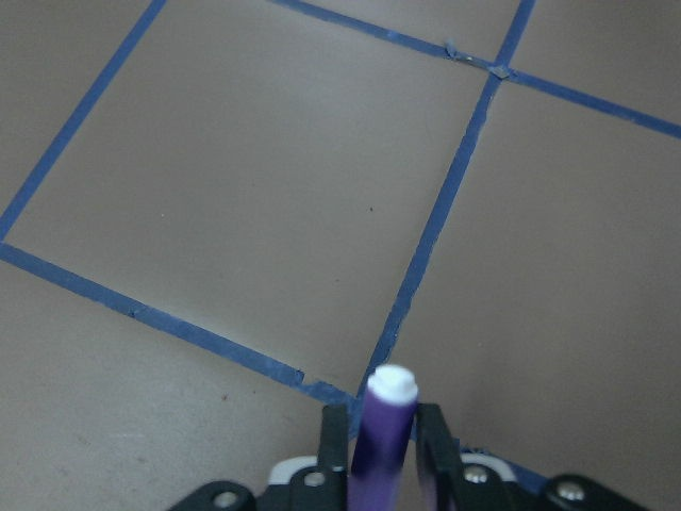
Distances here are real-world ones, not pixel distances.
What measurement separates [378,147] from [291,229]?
0.079 m

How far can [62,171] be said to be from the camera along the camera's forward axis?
12.47 inches

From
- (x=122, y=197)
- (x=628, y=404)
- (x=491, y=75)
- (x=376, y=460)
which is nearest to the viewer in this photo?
(x=376, y=460)

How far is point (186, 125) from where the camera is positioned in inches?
12.86

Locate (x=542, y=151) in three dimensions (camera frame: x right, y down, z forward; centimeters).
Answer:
(12.7, -6.8, 31.6)

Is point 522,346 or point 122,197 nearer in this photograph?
point 522,346

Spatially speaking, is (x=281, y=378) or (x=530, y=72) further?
(x=530, y=72)

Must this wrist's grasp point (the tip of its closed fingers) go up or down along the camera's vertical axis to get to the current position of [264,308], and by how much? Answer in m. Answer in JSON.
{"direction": "up", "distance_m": 0.028}

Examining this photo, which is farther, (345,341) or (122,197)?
(122,197)

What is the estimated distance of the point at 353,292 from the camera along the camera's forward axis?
288 mm

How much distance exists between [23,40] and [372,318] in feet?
1.043

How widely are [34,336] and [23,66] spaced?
0.640ft

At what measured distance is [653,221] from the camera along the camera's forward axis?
0.984 feet

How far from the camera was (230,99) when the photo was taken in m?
0.333

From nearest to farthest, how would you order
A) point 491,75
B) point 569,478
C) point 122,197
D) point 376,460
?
point 569,478, point 376,460, point 122,197, point 491,75

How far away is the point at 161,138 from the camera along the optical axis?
324 mm

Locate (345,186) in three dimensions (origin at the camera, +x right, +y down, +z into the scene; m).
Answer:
(0.001, -0.045, 0.310)

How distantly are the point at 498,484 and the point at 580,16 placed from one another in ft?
1.162

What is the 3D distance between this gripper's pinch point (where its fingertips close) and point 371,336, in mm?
120

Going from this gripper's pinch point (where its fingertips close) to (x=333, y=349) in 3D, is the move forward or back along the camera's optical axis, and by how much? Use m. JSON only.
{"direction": "forward", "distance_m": 0.118}

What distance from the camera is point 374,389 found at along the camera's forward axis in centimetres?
14.8

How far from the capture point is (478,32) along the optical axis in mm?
347

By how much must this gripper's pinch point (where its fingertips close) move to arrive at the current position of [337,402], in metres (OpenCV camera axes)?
(-0.015, 0.022, 0.108)

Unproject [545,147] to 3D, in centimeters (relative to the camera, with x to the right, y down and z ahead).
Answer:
(13.0, -7.1, 31.7)

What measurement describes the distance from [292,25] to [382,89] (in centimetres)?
8.4

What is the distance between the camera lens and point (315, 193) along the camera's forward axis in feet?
1.015

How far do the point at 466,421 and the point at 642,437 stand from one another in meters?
0.093
